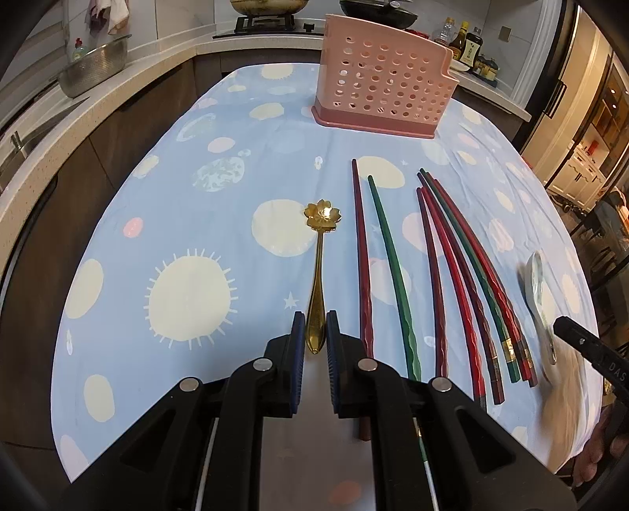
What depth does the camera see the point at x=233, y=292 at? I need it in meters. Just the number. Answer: 0.15
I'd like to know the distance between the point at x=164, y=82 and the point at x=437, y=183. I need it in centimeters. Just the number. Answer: 66
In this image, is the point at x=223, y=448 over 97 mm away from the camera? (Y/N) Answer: N
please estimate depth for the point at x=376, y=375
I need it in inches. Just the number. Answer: 3
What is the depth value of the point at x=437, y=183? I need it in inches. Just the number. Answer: 9
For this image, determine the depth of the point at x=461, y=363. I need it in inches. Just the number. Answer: 5
